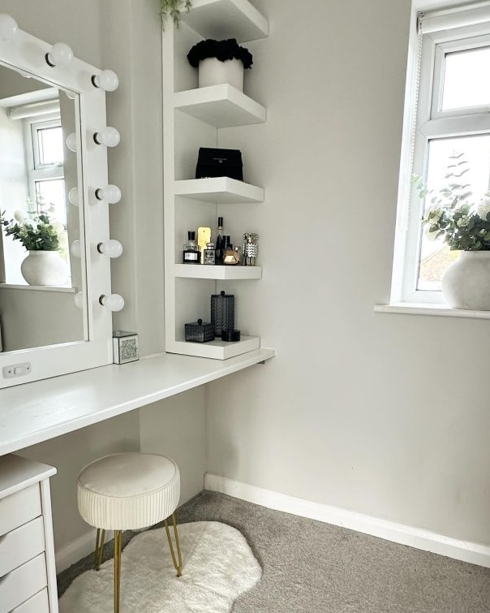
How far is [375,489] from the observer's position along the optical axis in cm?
179

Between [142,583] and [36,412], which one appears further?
[142,583]

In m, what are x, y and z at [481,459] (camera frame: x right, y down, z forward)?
(0.92, 0.59, 1.59)

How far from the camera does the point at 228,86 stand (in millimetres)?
1537

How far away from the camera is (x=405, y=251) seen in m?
1.73

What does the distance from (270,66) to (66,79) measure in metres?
0.88

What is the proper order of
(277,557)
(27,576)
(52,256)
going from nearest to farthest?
(27,576)
(52,256)
(277,557)

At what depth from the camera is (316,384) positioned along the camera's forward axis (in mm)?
1845

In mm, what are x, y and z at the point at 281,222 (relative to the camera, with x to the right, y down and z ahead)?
(169, -385, 1818)

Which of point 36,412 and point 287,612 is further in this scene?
point 287,612

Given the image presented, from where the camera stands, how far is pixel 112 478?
1.35 meters

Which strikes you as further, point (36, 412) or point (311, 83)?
point (311, 83)

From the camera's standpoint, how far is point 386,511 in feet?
5.85

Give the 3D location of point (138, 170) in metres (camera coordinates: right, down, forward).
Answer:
(-0.43, -0.54, 1.58)

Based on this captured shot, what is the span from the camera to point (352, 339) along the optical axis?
175cm

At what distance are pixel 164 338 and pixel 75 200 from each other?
0.69 metres

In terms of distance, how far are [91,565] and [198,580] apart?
0.42 meters

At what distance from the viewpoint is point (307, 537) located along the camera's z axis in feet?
5.88

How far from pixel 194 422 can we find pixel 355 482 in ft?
2.64

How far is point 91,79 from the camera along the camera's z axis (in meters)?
1.40

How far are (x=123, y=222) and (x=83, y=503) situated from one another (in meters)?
1.00

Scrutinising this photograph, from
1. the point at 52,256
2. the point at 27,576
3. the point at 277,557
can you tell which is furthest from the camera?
the point at 277,557

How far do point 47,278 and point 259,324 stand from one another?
3.11 feet
